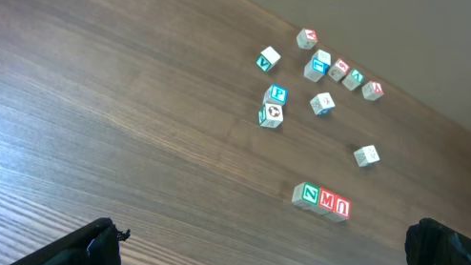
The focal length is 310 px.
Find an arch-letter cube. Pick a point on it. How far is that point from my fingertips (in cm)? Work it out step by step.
Where the fingertips would meet: at (265, 235), depth ~ 9.5 cm
Arch-letter cube: at (271, 111), depth ~ 50.9 cm
Forward = object depth - fingertip depth = 50.9 - 9.5 = 41.4 cm
Right of the fingertips ~ 0.6 cm
Down from the fingertips ~ -5.8 cm
Total distance = sqrt(forward**2 + right**2 + down**2) = sqrt(41.4**2 + 0.6**2 + (-5.8)**2) = 41.8 cm
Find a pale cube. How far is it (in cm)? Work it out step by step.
Location: (366, 154)
Edge pixels: (356, 160), (377, 151)
Size in the image = sqrt((377 - 356)**2 + (160 - 151)**2) = 23 px
Actual size ~ 4.2 cm
Depth = focal length * actual size / size in the image = 310 * 4.2 / 23 = 56.6 cm
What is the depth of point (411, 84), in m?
0.73
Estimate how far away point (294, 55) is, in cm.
63.7
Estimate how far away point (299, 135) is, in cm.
55.2
